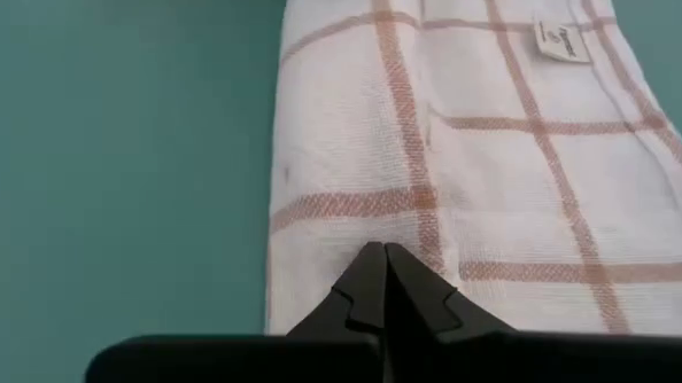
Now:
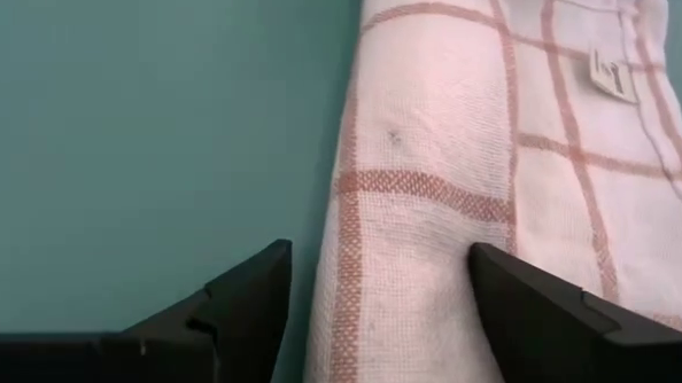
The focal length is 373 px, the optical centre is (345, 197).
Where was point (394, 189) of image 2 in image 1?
moved
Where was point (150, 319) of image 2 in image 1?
on the gripper
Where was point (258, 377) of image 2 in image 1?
on the gripper
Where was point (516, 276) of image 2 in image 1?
on the gripper
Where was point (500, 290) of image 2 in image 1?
on the gripper
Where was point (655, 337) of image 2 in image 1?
on the gripper
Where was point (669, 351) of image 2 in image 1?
on the gripper
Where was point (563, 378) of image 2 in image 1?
on the gripper
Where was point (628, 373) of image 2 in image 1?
on the gripper
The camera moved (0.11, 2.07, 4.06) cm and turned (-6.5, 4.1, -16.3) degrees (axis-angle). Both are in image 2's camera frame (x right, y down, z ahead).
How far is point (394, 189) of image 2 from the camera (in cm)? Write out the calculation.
Same point in image 1: it moved, so can't triangulate
Depth by eye ≈ 10.4 cm
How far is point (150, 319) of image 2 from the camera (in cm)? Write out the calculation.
Same point in image 1: it moves with the camera, so can't triangulate
Depth by eye ≈ 6.2 cm
